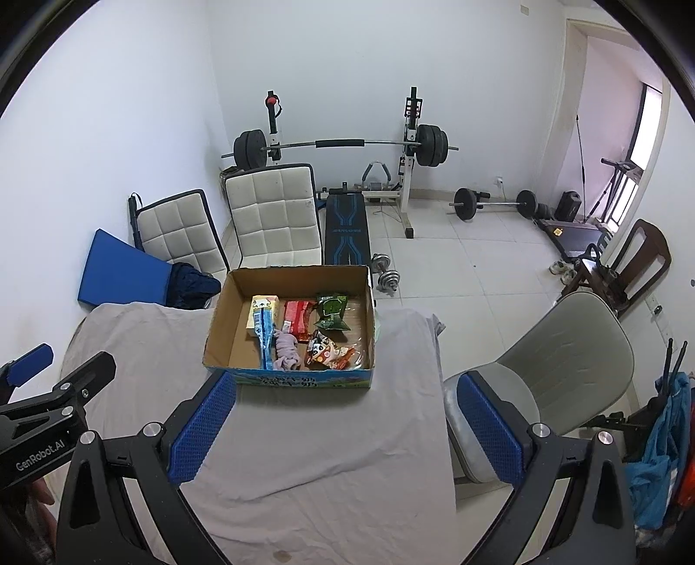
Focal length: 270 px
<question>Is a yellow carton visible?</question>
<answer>Yes</answer>
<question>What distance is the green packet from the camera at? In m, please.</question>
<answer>Roughly 0.612 m</answer>
